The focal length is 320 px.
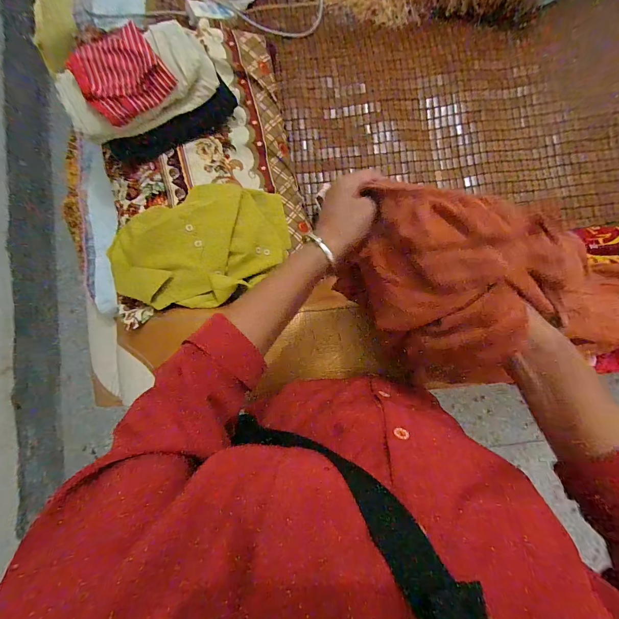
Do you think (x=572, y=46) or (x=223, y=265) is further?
(x=572, y=46)

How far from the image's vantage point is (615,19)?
85.8 cm

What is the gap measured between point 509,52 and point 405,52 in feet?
0.895

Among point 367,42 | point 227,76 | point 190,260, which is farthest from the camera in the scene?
point 367,42

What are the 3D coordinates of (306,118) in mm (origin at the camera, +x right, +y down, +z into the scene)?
(-7, -497, 828)

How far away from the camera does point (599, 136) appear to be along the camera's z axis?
785 mm

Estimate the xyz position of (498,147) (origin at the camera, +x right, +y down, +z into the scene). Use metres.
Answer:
(0.487, -0.418, 0.820)

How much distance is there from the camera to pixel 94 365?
755mm

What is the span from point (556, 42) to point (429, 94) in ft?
1.221

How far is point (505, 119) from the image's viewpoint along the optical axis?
830 mm

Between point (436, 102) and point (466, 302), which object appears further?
point (436, 102)

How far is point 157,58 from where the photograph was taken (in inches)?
21.92

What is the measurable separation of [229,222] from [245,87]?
1.208 feet

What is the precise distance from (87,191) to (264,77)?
1.563 feet

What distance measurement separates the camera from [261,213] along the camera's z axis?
2.062ft

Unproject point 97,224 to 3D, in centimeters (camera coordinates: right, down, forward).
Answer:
(-47.8, -19.2, 71.6)

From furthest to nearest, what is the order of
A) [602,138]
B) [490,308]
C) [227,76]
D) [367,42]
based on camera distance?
[367,42] → [602,138] → [227,76] → [490,308]

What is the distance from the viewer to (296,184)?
0.756 meters

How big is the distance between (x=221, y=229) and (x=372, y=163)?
47.1cm

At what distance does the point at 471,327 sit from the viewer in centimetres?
27.3

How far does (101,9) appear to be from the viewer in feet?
2.640

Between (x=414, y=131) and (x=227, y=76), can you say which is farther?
(x=414, y=131)

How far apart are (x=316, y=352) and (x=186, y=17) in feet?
3.077
